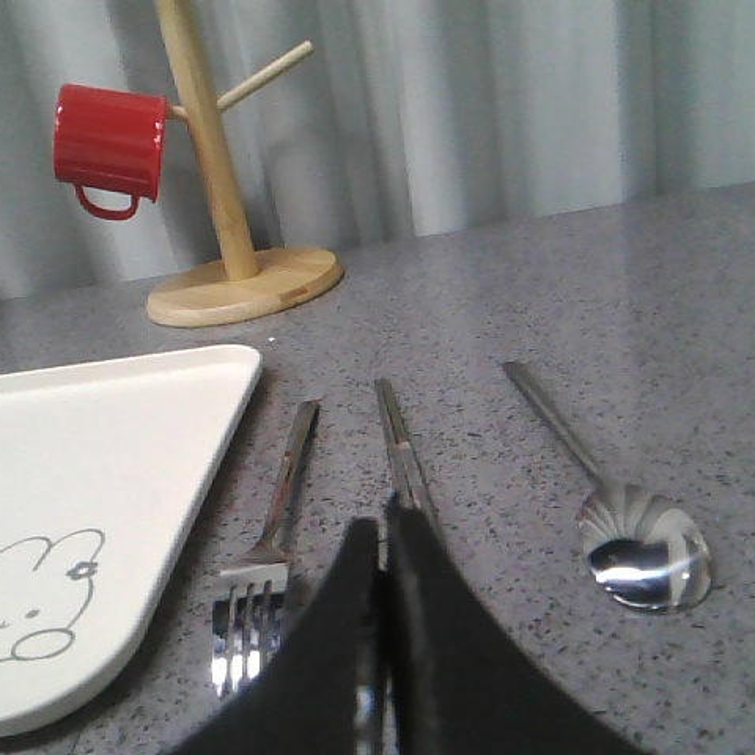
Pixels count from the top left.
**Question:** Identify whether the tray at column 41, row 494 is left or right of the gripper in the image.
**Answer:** left

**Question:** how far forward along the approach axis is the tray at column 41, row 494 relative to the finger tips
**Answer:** approximately 20.8 cm

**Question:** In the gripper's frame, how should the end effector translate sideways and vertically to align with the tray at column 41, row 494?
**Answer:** left 15.4 cm, then down 10.9 cm

